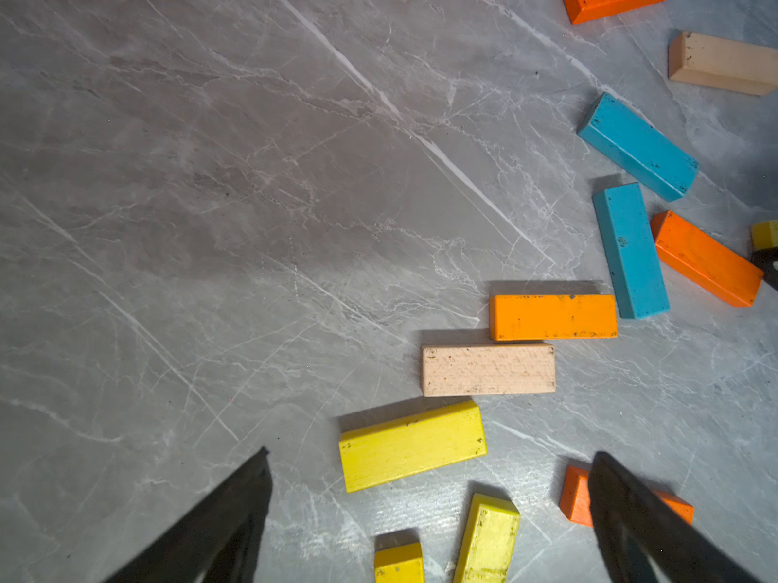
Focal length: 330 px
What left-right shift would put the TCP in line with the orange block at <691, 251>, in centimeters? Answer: 18.8 centimeters to the right.
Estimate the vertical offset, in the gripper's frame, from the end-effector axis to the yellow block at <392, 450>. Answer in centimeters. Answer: 8.4 centimeters down.
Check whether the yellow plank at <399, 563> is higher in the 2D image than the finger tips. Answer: No.
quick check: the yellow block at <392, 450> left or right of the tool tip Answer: Left.
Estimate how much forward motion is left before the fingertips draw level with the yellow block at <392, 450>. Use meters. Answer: 0.072 meters.
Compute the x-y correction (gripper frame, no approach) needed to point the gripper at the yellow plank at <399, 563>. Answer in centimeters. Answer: 2.0 centimeters to the left / 13.7 centimeters down.
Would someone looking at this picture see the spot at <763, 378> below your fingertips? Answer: No.
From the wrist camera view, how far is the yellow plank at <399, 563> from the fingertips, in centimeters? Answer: 14.5 centimeters.
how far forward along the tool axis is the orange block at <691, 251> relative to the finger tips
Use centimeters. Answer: 16.1 centimeters.
